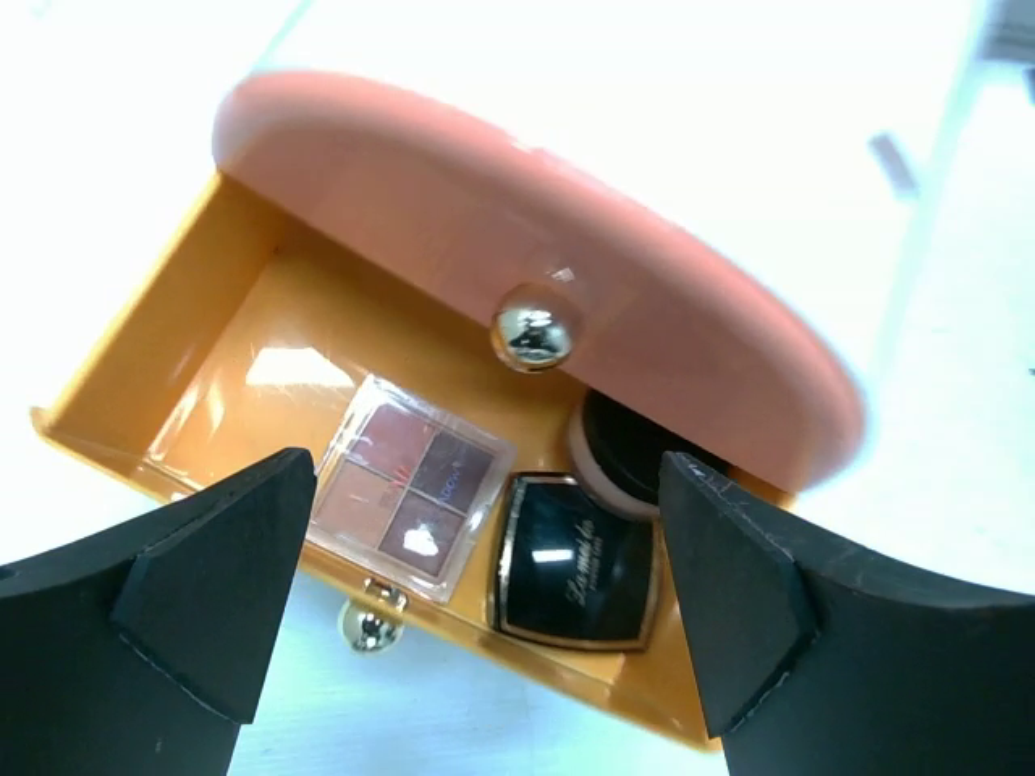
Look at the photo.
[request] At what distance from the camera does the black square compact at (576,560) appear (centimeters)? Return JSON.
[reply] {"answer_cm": 24.7}
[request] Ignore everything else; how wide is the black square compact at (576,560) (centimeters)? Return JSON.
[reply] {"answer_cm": 6.5}
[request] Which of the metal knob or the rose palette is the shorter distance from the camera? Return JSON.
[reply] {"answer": "metal knob"}
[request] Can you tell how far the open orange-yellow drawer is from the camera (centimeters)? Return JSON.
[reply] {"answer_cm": 23.3}
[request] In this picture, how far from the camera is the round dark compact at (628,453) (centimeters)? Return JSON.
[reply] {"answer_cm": 23.2}
